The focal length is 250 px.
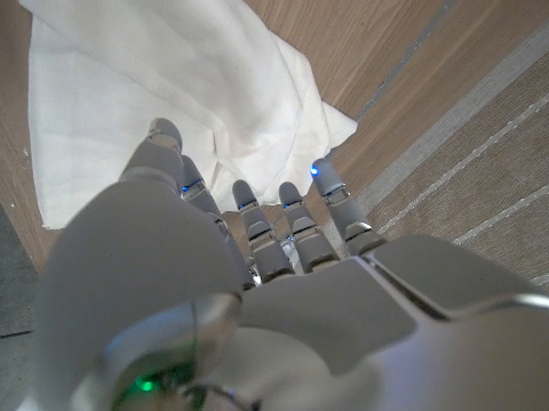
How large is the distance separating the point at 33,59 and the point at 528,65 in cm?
67.7

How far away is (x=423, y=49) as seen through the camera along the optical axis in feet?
1.25

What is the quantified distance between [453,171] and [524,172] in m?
0.10

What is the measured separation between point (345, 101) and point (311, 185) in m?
0.20

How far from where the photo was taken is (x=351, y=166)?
57.7 cm

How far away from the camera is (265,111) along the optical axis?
24.5 centimetres

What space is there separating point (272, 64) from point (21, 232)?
33.5 cm

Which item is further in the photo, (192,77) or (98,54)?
(192,77)

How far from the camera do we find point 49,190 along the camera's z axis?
0.770 ft

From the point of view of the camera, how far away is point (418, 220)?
649 mm

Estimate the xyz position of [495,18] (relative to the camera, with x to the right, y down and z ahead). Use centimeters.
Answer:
(29.4, -23.4, 40.9)

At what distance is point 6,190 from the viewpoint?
21.5 cm

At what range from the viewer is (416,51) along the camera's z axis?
37.9 cm

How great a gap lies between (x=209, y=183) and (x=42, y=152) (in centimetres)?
19.9

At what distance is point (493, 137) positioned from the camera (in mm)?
539

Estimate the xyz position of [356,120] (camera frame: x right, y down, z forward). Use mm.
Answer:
(125, -125, 438)

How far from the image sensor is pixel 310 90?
0.947ft

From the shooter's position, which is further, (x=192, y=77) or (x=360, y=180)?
(x=360, y=180)

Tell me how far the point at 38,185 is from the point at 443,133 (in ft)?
2.29

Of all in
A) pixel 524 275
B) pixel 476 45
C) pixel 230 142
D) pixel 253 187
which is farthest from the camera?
pixel 524 275

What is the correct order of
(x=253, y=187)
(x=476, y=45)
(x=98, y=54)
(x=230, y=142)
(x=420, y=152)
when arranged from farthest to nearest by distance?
(x=420, y=152) > (x=476, y=45) > (x=253, y=187) > (x=230, y=142) > (x=98, y=54)

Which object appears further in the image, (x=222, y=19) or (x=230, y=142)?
(x=230, y=142)

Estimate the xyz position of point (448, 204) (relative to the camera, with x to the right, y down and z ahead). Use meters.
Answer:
(0.356, 0.000, 0.602)
